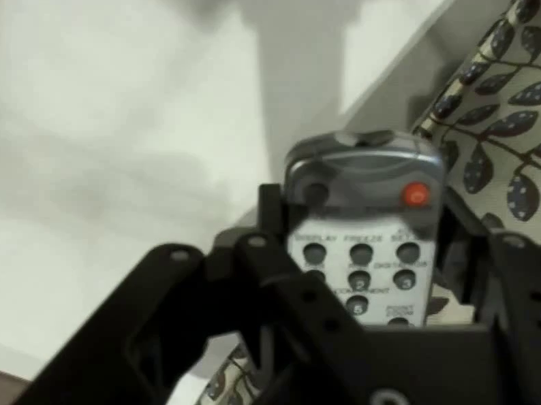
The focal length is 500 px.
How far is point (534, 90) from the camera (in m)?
0.219
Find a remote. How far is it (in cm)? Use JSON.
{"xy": [364, 178], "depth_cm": 14.1}
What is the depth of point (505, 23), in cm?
24.7
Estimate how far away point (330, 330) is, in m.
0.087
